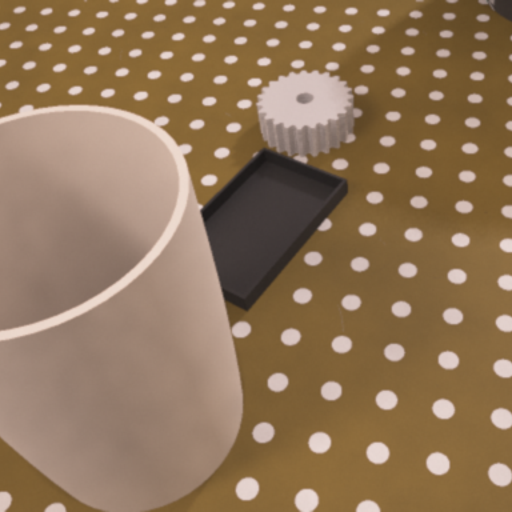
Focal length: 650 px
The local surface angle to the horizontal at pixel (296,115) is 0 degrees.
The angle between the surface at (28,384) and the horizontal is 90 degrees.
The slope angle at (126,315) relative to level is 90 degrees.
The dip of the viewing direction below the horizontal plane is 49 degrees.
